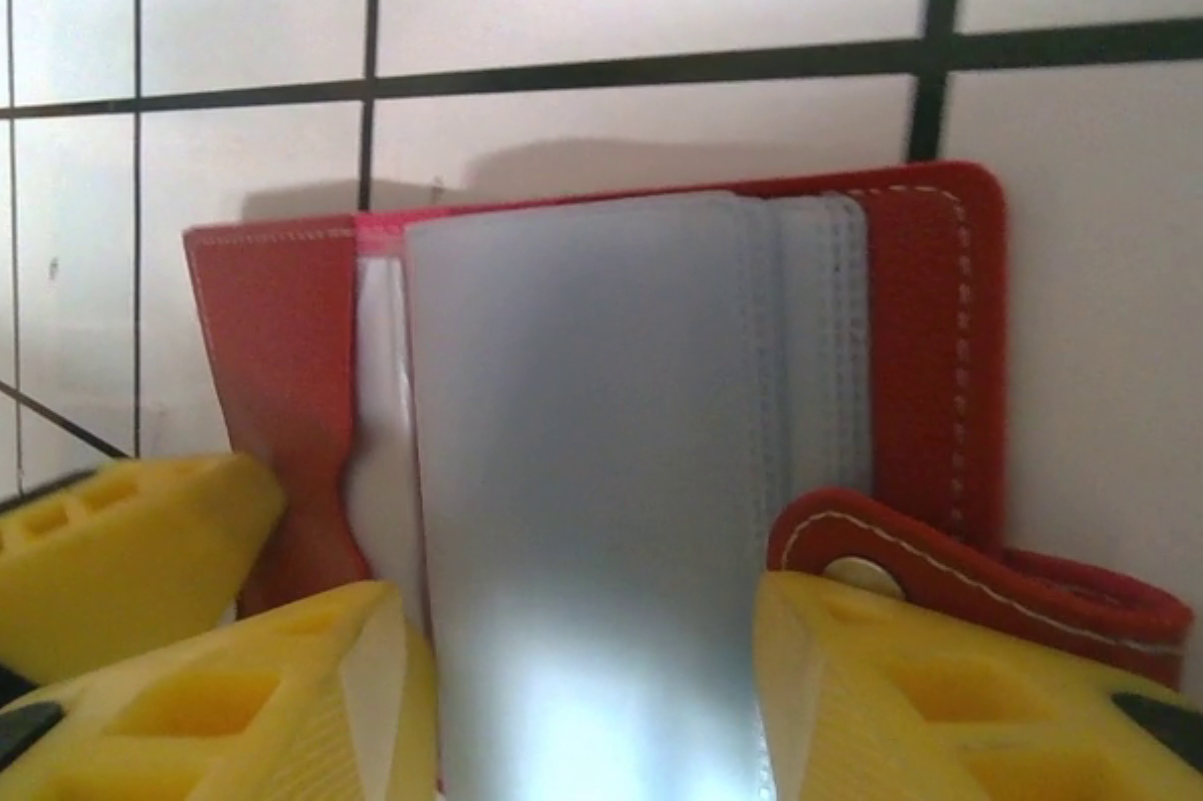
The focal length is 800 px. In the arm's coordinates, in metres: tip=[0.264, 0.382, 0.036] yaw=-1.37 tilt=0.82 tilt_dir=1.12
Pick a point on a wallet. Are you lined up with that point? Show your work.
Wallet: pixel (270, 282)
Going straight down, the gripper lands at: (653, 583)
Error right in the image ~ -0.091 m
Error up in the image ~ 0.045 m
Image right, in the arm's axes = (cos(yaw), sin(yaw)) = (cos(-1.37), sin(-1.37)) = (0.199, -0.980)
Image up, in the arm's axes = (-sin(yaw), cos(yaw)) = (0.980, 0.199)
Move = error right * image right + error up * image up = -0.091 * (0.199, -0.980) + 0.045 * (0.980, 0.199) = (0.026, 0.098) m
Target = tip + move = (0.264, 0.382) + (0.026, 0.098) = (0.290, 0.480) m
Length of the move = sqrt(0.026**2 + 0.098**2) = 0.101 m
Lined up (within 0.02 m)? 0.101 >= 0.02, so no
